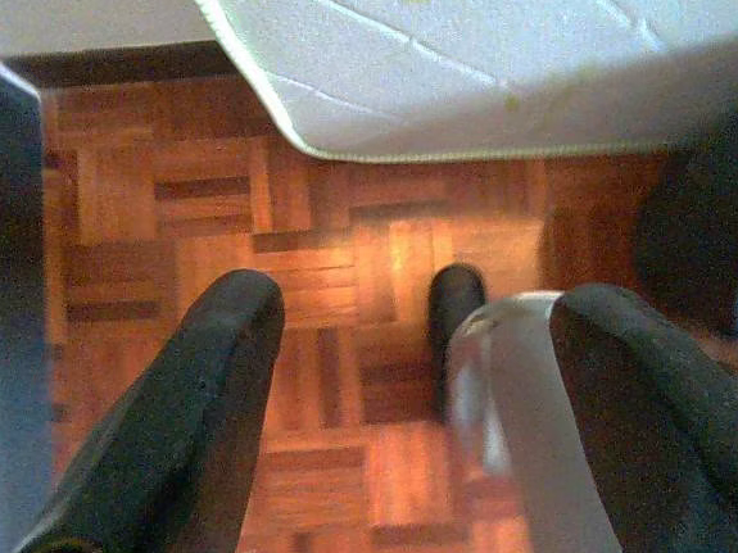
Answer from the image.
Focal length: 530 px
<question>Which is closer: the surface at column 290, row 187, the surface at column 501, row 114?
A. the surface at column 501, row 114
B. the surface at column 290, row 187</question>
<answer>A</answer>
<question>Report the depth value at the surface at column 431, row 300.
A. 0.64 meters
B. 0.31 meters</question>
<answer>A</answer>
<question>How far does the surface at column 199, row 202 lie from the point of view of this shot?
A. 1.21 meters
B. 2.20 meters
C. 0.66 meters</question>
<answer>C</answer>
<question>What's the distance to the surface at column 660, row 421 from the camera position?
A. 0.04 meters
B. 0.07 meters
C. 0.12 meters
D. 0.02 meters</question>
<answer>B</answer>
